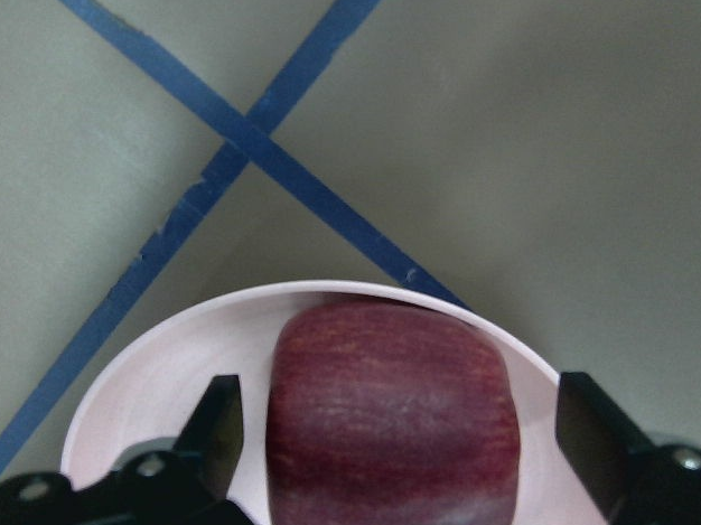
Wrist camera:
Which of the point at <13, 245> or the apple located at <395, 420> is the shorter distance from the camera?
The apple located at <395, 420> is closer.
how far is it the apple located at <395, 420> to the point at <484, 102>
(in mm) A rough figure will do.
That's roughly 99 millimetres.
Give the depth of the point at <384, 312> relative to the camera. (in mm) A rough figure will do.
Maybe 140 millimetres.
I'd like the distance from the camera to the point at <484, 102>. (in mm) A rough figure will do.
It's roughly 159 millimetres from the lens.
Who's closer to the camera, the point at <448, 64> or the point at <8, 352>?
The point at <448, 64> is closer.
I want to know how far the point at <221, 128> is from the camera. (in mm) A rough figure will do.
It's roughly 167 millimetres from the lens.
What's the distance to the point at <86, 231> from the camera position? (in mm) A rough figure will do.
Close to 182 millimetres.
